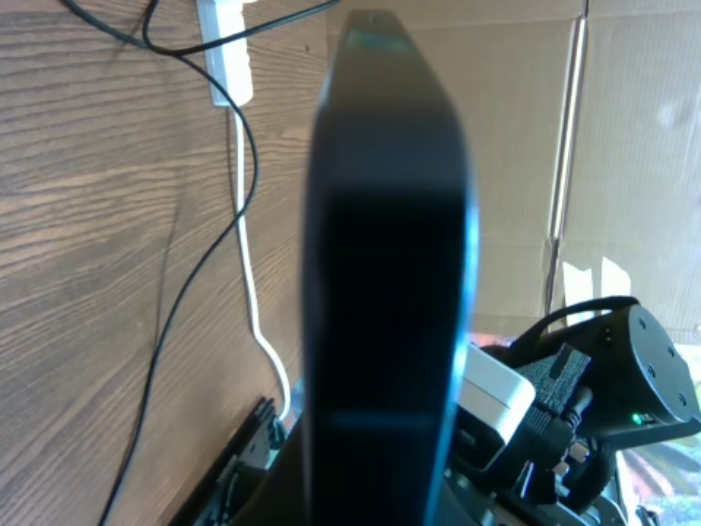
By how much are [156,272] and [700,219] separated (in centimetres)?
88.2

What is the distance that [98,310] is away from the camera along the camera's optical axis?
382 mm

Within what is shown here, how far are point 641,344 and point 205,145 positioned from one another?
0.448 meters

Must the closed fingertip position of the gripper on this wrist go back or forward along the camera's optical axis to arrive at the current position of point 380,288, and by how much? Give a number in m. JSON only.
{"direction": "back", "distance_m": 0.052}

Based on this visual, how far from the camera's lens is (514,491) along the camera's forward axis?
0.673 ft

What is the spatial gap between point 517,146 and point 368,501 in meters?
0.901

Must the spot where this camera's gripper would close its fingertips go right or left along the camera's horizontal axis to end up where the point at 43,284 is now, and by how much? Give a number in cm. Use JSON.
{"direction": "left", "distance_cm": 21.5}

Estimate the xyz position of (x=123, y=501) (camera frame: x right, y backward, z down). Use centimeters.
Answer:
(-20.5, -42.1, 21.6)

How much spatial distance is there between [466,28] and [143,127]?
63.0 cm

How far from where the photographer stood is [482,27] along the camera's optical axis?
0.819m

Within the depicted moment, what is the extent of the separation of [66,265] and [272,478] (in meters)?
0.348

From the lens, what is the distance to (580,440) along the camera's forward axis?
248mm

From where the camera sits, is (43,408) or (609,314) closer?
(609,314)

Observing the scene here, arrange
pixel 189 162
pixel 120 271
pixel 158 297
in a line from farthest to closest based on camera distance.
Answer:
pixel 189 162, pixel 158 297, pixel 120 271

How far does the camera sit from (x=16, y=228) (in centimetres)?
30.7

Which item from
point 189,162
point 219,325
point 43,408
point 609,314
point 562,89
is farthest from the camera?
point 562,89

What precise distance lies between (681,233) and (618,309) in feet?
2.449

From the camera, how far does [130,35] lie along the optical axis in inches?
15.65

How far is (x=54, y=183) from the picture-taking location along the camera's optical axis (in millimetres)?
334

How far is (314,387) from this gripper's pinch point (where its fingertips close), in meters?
0.053

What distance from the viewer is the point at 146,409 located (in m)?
0.445

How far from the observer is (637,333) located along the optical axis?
226mm

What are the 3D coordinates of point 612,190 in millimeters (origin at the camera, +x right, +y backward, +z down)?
(467, -850, -129)

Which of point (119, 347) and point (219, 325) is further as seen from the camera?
point (219, 325)

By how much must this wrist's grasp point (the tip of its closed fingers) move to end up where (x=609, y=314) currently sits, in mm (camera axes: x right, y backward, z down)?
(130, -140, -8)

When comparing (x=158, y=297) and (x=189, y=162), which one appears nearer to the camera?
(x=158, y=297)

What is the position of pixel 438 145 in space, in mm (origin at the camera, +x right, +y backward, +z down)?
(8, -46, -11)
